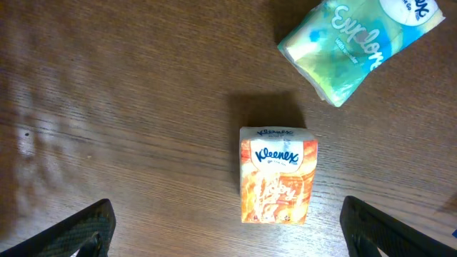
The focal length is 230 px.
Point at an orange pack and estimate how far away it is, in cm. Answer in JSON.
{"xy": [278, 148], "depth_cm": 15.4}
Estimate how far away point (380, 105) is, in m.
0.172
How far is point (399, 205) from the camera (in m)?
0.206
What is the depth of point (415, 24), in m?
0.123
